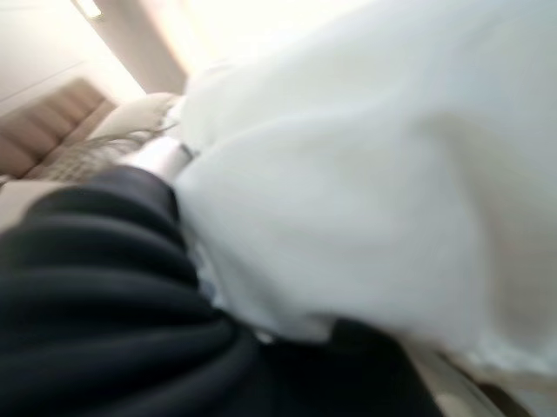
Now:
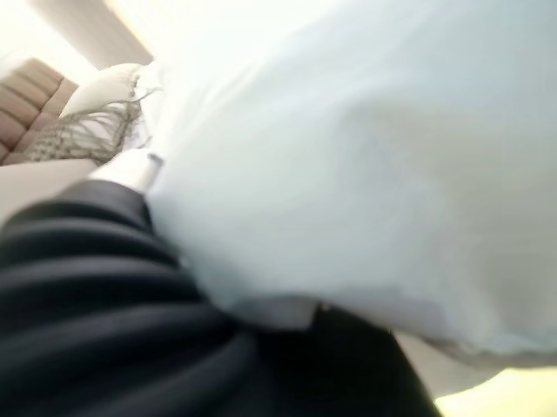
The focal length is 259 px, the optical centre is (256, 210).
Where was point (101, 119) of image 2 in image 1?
[122, 147]
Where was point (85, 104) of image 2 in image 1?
[114, 129]
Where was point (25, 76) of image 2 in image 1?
[70, 94]
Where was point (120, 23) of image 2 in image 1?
[168, 52]
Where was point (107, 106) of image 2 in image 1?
[131, 134]
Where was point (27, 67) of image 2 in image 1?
[73, 86]
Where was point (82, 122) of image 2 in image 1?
[103, 148]
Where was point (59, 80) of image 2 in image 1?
[100, 100]
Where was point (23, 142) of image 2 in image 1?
[51, 156]
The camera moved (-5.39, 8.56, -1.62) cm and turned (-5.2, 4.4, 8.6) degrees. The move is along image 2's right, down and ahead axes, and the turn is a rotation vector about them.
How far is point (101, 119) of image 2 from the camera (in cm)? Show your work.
In image 1: (122, 147)
Lens distortion: small
With the camera's turn undone = (122, 147) rotated by (5.2, -4.4, -8.6) degrees = (82, 142)
Disparity in y = 142 - 119 = 23 px
Pixels from centre = 142 - 210 = -68 px
Depth = (focal length * move down - pixels from centre * move ahead) / disparity = (259 * 8.56 - (-68) * (-1.62)) / 23 = (2217.04 - 110.16) / 23 = 2106.88 / 23 = 91.6 cm
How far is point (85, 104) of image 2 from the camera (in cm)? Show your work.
In image 1: (114, 129)
Lens distortion: small
With the camera's turn undone = (114, 129) rotated by (5.2, -4.4, -8.6) degrees = (69, 124)
Disparity in y = 124 - 104 = 20 px
Pixels from centre = 124 - 210 = -86 px
Depth = (focal length * move down - pixels from centre * move ahead) / disparity = (259 * 8.56 - (-86) * (-1.62)) / 20 = (2217.04 - 139.32) / 20 = 2077.72 / 20 = 103.9 cm
